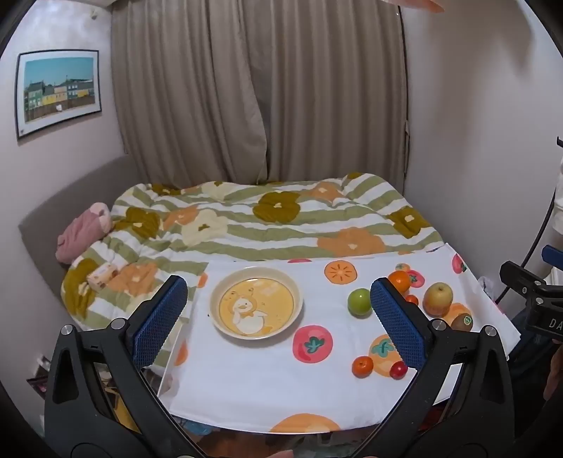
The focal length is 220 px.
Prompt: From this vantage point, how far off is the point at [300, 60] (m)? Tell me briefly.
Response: Somewhere near 1.090m.

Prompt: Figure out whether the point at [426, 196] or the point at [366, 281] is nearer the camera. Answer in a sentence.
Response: That would be the point at [366, 281].

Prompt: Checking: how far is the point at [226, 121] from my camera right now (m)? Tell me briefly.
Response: Roughly 1.249m from the viewpoint.

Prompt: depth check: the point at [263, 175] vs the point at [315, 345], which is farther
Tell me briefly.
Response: Looks like the point at [263, 175].

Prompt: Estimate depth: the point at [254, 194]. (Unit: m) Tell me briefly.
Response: 1.280m or so.

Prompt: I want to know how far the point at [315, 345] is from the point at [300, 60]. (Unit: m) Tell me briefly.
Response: roughly 1.416m

